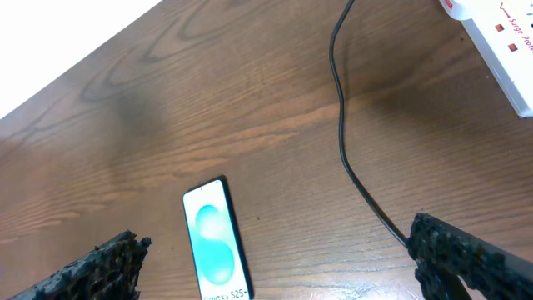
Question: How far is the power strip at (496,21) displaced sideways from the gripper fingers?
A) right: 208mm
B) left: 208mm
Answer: A) right: 208mm

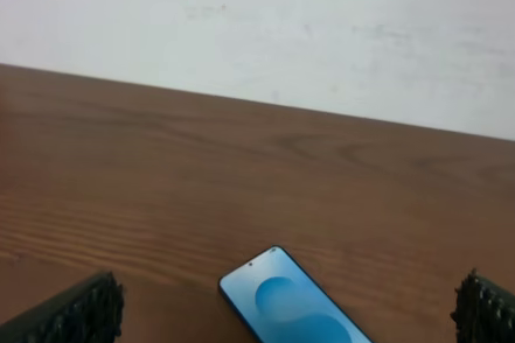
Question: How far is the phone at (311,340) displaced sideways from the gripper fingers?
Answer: right: 16mm

